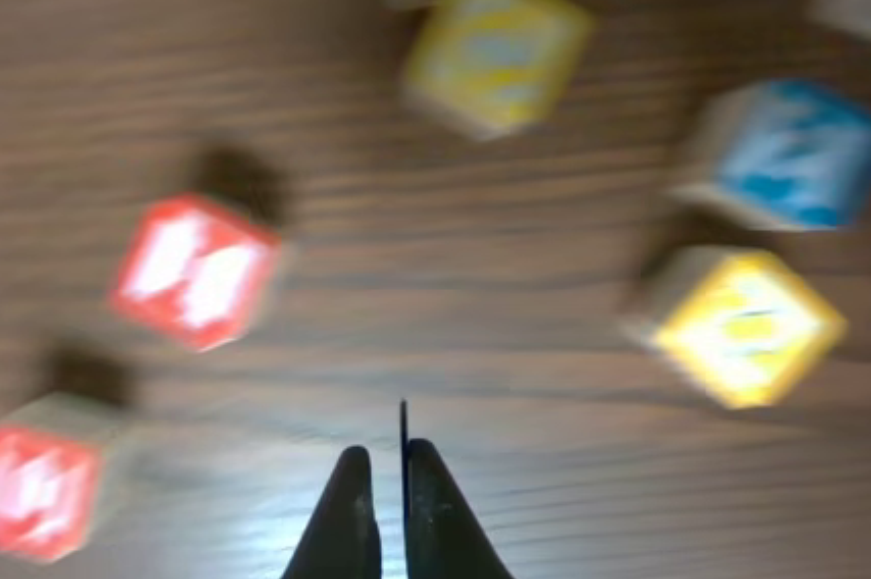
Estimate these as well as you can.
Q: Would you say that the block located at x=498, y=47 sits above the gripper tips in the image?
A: yes
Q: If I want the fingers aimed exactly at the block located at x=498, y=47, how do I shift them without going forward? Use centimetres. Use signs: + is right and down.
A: 3.0, -5.2
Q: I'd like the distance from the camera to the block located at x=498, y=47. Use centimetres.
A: 16.2
